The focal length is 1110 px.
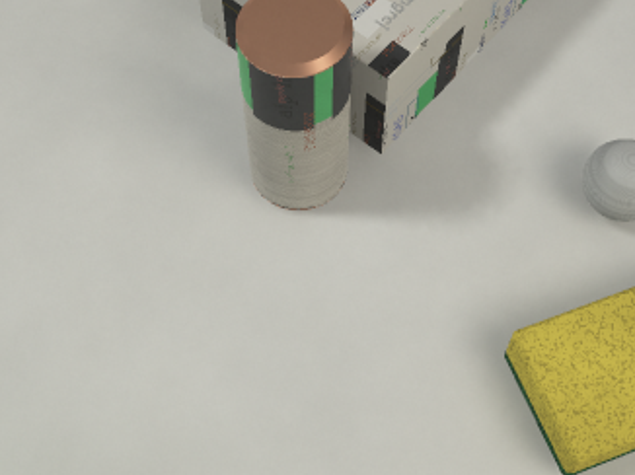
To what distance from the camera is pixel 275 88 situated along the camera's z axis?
1.616 feet

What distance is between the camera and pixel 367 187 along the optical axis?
0.606m

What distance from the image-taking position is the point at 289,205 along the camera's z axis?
1.937 ft

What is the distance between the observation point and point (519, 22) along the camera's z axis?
655mm

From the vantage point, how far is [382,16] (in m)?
0.565

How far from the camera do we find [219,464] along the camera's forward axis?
539 millimetres

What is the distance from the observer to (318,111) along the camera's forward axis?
0.512m

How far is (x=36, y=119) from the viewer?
2.053 feet

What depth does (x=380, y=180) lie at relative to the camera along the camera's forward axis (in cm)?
60.8
